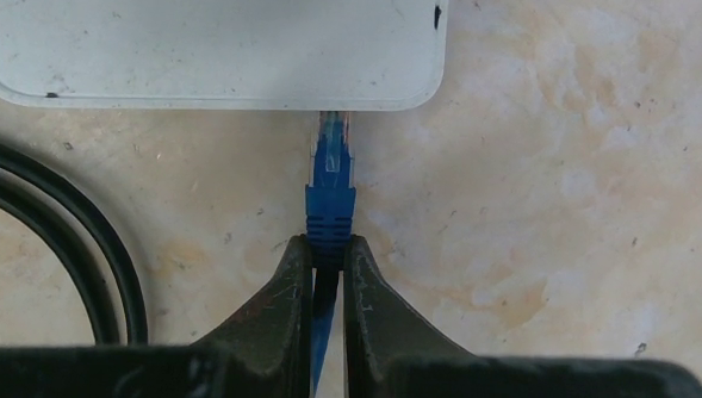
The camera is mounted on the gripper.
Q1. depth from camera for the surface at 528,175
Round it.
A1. The range from the camera to the surface at 528,175 is 16 cm.

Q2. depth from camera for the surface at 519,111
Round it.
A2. The range from the camera to the surface at 519,111 is 16 cm.

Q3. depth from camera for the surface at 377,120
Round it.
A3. The range from the camera to the surface at 377,120 is 15 cm.

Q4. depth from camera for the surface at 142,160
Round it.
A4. The range from the camera to the surface at 142,160 is 14 cm.

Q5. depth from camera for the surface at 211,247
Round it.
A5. The range from the camera to the surface at 211,247 is 15 cm.

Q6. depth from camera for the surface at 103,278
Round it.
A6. The range from the camera to the surface at 103,278 is 14 cm.

